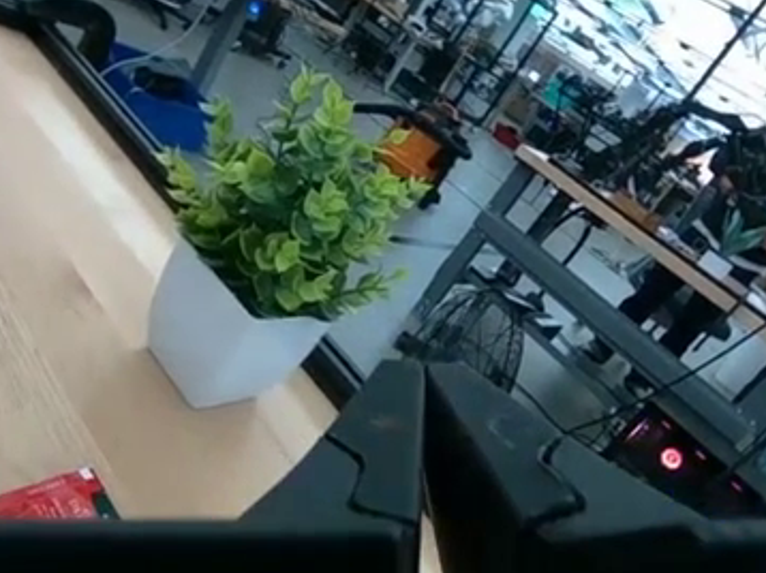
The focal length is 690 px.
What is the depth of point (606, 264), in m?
2.818
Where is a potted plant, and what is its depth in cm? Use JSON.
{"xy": [294, 202], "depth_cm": 30.2}
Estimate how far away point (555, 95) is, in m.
4.409
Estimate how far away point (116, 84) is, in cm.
249.0
